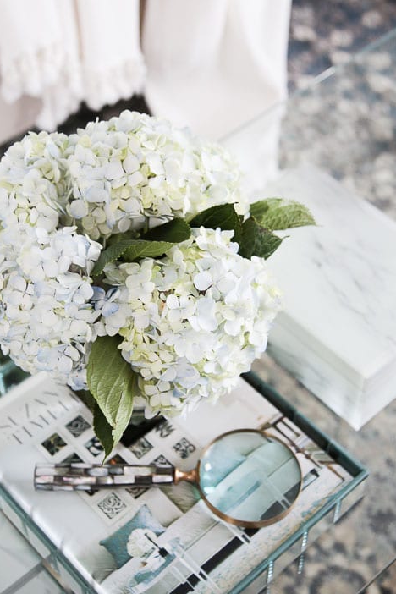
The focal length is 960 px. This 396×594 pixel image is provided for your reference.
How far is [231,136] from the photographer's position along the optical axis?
49.0 inches

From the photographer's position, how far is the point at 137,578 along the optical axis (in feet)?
2.96

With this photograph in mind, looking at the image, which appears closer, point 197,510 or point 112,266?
point 112,266

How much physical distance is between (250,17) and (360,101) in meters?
0.41

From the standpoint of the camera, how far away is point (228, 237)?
0.78m

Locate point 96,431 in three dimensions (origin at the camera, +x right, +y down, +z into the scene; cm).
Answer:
(-9, 12, 82)

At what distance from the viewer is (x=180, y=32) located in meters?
1.66

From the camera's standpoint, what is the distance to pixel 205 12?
1.63 meters

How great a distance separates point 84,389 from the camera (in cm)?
92

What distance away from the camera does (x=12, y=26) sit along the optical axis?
54.8 inches

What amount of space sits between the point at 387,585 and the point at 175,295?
23.5 inches

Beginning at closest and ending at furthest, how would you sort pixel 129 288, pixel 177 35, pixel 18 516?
pixel 129 288 → pixel 18 516 → pixel 177 35

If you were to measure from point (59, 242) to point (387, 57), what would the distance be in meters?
0.82

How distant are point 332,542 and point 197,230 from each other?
1.20 feet

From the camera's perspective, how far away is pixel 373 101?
4.46 feet

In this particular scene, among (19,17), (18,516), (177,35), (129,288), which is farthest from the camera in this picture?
(177,35)

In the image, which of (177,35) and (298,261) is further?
(177,35)

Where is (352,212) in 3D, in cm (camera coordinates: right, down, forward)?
(19, -10, 116)

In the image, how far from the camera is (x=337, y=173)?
50.3 inches

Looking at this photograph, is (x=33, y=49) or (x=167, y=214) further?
(x=33, y=49)

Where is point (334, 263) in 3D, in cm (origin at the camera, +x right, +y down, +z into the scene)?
(16, -4, 110)

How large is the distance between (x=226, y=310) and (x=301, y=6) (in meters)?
1.42

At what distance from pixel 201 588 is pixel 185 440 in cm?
16
